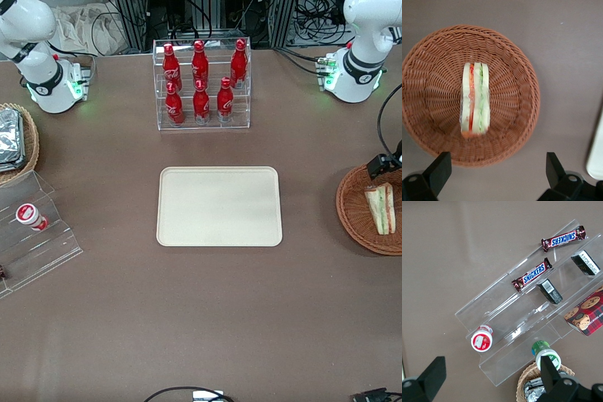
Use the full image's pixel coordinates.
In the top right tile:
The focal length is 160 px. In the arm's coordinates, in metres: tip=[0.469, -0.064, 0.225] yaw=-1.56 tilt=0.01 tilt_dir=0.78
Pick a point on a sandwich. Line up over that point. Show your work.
Sandwich: pixel (476, 100)
Going straight down, the gripper lands at: (506, 110)
Error right in the image ≈ -0.053 m
Error up in the image ≈ 0.037 m
Image right, in the arm's axes = (cos(yaw), sin(yaw)) = (cos(-1.56), sin(-1.56)) = (0.011, -1.000)
Image up, in the arm's axes = (-sin(yaw), cos(yaw)) = (1.000, 0.011)
Move = error right × image right + error up × image up = -0.053 × (0.011, -1.000) + 0.037 × (1.000, 0.011) = (0.036, 0.053) m
Target = tip + move = (0.469, -0.064) + (0.036, 0.053) = (0.505, -0.011) m
Length of the move = √(0.036² + 0.053²) = 0.064 m
Already lined up (within 0.02 m)? 0.064 ≥ 0.02, so no
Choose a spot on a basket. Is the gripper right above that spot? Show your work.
Basket: pixel (427, 83)
Going straight down, the gripper lands at: (506, 110)
Error right in the image ≈ -0.178 m
Error up in the image ≈ 0.063 m
Image right, in the arm's axes = (cos(yaw), sin(yaw)) = (cos(-1.56), sin(-1.56)) = (0.011, -1.000)
Image up, in the arm's axes = (-sin(yaw), cos(yaw)) = (1.000, 0.011)
Move = error right × image right + error up × image up = -0.178 × (0.011, -1.000) + 0.063 × (1.000, 0.011) = (0.061, 0.179) m
Target = tip + move = (0.469, -0.064) + (0.061, 0.179) = (0.530, 0.115) m
Length of the move = √(0.061² + 0.179²) = 0.189 m
Lined up (within 0.02 m)? 0.189 ≥ 0.02, so no
